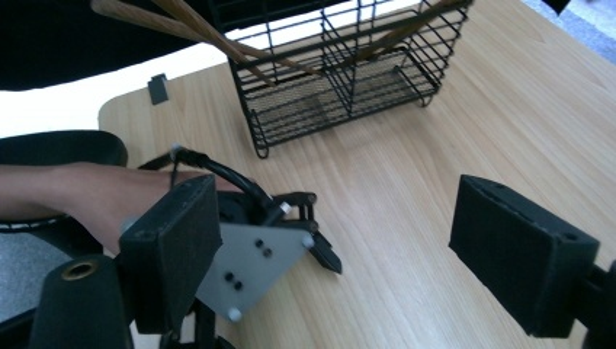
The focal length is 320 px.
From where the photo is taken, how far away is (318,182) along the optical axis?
0.32m

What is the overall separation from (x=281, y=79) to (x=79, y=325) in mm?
365

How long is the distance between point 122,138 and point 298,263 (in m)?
0.26

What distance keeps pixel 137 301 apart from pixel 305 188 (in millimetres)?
251

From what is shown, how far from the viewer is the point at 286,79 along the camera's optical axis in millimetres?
380

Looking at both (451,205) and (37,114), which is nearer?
(451,205)

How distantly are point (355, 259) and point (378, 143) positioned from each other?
0.422 ft

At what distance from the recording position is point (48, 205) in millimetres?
225

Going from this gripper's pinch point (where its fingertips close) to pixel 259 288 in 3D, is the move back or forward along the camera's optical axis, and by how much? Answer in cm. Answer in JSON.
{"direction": "forward", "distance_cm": 4.8}

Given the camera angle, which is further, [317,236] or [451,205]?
[451,205]

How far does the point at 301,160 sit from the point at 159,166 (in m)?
0.14

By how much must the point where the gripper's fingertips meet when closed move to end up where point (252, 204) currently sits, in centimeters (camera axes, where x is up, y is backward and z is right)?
(-1.0, -8.9, -4.4)

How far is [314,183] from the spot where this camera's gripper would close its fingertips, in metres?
0.20

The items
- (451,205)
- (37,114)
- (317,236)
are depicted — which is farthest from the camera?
(37,114)

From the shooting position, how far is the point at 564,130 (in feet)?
1.08

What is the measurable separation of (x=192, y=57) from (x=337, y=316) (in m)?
1.43

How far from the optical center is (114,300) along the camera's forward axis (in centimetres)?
5.4

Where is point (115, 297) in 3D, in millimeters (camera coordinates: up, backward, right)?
(-21, -55, -33)

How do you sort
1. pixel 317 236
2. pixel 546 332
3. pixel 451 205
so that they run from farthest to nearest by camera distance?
1. pixel 451 205
2. pixel 317 236
3. pixel 546 332

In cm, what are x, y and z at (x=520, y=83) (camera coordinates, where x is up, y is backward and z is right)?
(10.7, -36.7, 25.2)

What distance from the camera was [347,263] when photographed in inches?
10.72

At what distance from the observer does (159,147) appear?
35.5cm

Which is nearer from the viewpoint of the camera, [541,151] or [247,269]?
[247,269]

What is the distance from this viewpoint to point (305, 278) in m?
0.27

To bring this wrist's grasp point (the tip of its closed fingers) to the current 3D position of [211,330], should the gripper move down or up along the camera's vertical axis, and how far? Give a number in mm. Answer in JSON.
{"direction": "down", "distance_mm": 91}

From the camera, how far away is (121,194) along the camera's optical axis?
0.22m

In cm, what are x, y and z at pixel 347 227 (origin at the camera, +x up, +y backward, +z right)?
(-4.8, -28.9, 3.8)
